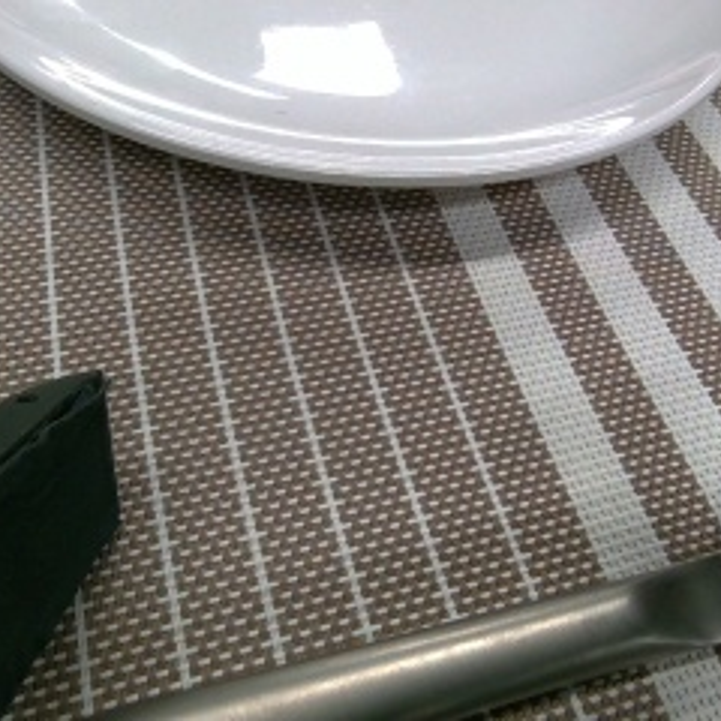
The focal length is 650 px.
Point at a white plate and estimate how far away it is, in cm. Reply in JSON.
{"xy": [358, 76], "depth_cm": 14.9}
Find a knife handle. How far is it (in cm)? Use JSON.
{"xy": [449, 662], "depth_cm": 8.8}
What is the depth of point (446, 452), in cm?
10.8
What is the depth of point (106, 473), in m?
0.083
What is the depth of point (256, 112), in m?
0.131
